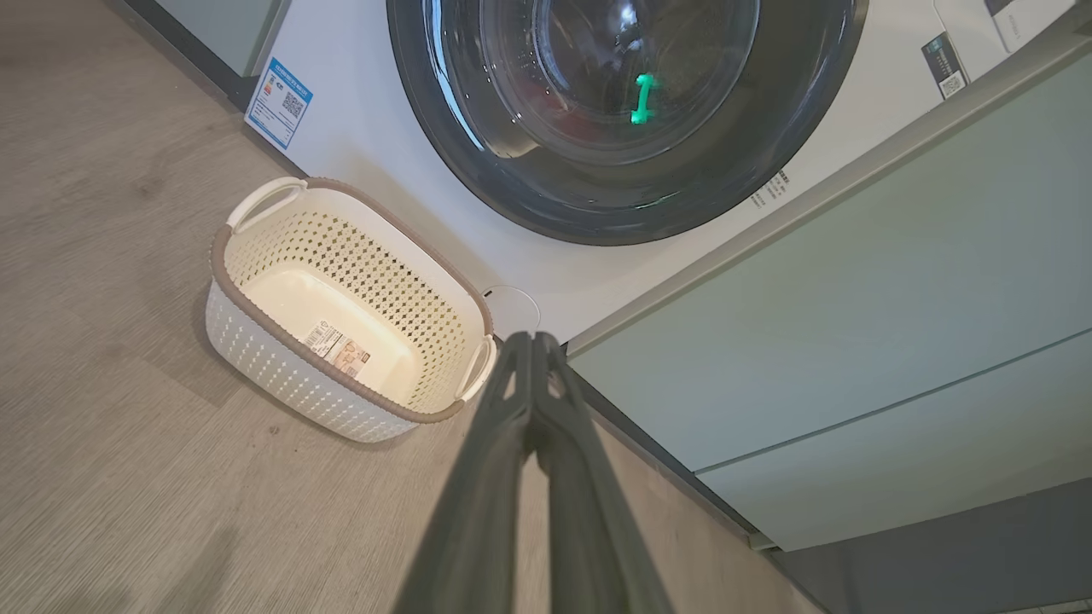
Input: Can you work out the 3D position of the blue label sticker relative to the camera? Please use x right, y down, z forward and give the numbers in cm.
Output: (-37.5, -26.6, 58.2)
